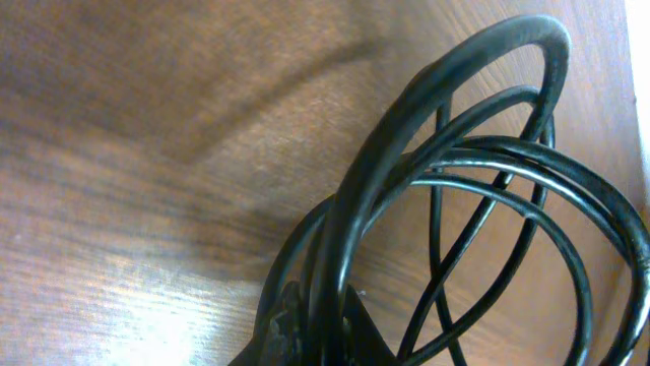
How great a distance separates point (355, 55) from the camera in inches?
6.13

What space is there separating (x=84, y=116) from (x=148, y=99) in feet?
0.061

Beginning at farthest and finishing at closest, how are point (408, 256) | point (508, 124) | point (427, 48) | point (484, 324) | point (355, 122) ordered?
point (484, 324), point (508, 124), point (408, 256), point (427, 48), point (355, 122)

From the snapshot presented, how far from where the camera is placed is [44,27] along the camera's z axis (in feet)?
0.290

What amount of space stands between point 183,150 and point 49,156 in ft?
0.121

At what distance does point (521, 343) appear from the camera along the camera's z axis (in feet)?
1.289

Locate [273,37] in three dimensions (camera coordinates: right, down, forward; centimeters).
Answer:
(-2.0, -5.7, 12.9)

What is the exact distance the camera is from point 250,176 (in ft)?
0.439

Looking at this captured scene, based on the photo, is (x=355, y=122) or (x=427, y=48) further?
(x=427, y=48)

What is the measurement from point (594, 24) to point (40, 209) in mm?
471

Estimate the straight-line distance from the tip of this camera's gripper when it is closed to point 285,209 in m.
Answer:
0.059

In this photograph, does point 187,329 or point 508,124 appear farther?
point 508,124

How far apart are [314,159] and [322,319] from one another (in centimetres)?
8.9

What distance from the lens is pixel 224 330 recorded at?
14.0 cm

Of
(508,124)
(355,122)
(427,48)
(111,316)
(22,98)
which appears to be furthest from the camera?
(508,124)

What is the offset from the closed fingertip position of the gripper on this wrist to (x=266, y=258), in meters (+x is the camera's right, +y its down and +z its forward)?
(-0.025, 0.000, 0.051)

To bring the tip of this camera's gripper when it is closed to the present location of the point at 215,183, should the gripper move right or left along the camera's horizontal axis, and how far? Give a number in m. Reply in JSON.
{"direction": "left", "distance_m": 0.041}

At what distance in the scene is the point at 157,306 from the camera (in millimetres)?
121

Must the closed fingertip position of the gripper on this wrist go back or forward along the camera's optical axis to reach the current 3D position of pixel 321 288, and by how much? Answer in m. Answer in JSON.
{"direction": "back", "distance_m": 0.023}

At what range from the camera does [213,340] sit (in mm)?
138

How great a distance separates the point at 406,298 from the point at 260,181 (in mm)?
140

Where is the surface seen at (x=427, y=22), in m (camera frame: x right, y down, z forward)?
(0.056, -0.089, 0.182)

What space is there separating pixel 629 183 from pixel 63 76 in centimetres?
81.0

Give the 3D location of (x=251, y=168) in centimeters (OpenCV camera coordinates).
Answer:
(-3.0, -0.6, 13.4)

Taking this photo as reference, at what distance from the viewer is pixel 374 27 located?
16.0cm

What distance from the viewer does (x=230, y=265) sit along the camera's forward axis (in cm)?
13.6

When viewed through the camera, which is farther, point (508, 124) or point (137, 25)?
point (508, 124)
